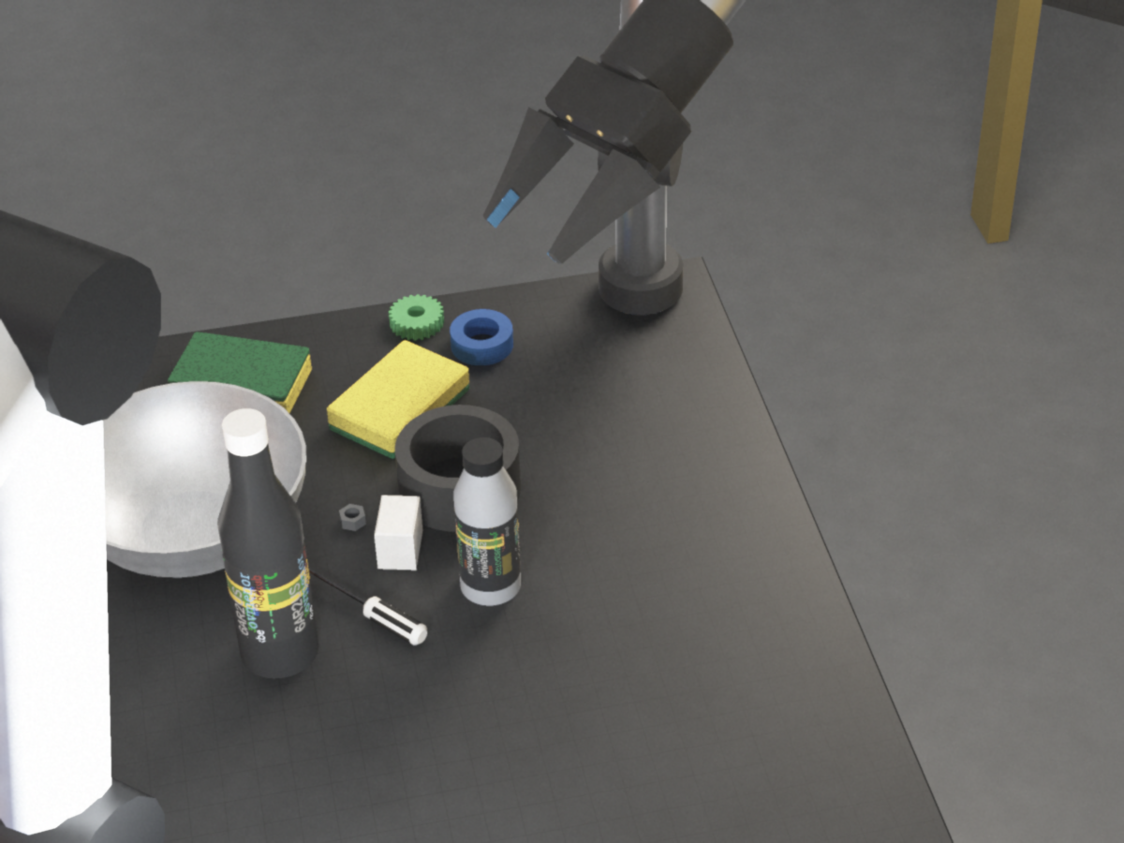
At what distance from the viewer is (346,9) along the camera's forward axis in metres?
4.152

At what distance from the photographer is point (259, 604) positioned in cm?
160.1

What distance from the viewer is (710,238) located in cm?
359.3

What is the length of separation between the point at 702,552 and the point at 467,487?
0.715ft

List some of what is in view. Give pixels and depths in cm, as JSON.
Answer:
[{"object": "screwdriver", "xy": [386, 615], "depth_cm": 167.7}]

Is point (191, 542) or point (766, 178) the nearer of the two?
point (191, 542)

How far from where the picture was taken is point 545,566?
1.737 meters

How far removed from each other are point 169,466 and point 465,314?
0.304 meters

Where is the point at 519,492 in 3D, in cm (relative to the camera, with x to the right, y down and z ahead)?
(-3.5, 5.8, 179.5)

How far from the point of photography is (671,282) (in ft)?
6.410

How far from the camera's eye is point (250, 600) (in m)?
1.601

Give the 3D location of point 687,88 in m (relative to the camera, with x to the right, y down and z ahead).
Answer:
(0.086, -0.227, 1.495)

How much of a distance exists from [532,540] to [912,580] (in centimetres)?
134.9

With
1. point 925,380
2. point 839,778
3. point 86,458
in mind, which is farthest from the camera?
point 925,380

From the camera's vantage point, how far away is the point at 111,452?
5.879 ft

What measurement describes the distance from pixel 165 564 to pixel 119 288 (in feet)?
1.826

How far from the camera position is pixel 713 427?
1.855m

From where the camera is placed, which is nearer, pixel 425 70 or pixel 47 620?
pixel 47 620
